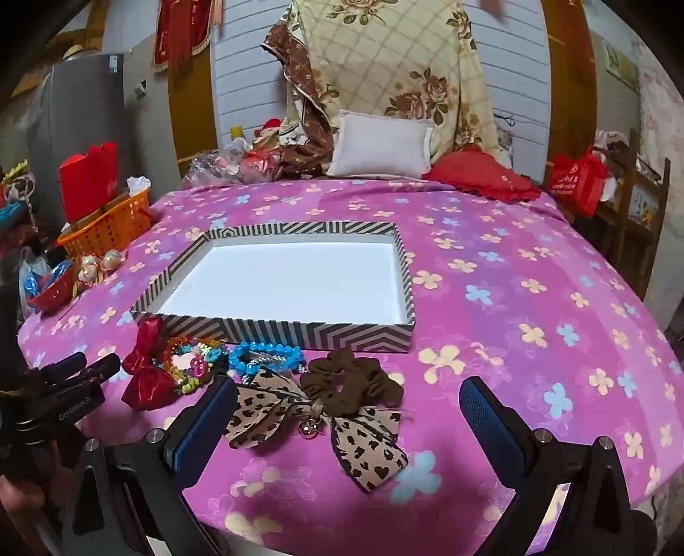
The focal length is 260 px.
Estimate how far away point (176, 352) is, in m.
0.235
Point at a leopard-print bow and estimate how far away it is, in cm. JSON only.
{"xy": [367, 450], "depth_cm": 14.8}
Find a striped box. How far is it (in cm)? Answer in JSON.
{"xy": [393, 338], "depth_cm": 23.1}
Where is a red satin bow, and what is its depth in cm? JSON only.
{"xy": [150, 388], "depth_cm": 18.8}
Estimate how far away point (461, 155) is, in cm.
81.4
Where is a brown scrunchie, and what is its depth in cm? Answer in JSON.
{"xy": [367, 385], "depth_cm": 17.1}
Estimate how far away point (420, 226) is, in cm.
47.6
